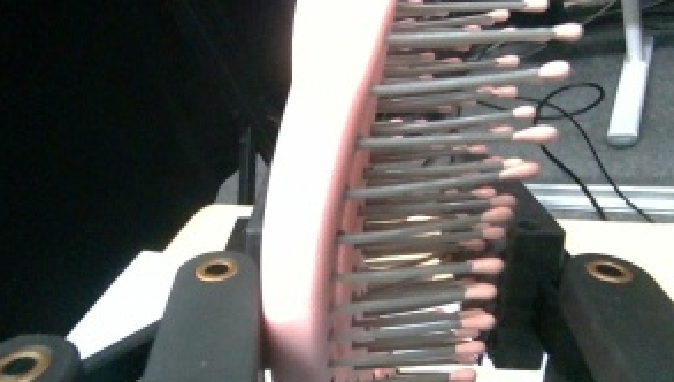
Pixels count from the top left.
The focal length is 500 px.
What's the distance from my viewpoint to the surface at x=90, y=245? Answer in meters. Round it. About 1.18 m.
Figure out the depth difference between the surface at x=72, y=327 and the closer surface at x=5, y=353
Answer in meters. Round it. Just about 1.10 m.
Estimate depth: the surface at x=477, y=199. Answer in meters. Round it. That's 0.08 m.
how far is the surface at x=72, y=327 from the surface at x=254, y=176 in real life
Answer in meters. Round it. The distance is about 0.62 m.
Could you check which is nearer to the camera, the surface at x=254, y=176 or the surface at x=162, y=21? The surface at x=162, y=21, I think.
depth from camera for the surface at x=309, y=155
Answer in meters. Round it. That's 0.07 m.
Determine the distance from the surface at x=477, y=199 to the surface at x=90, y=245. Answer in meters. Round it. I'd say 1.26 m.
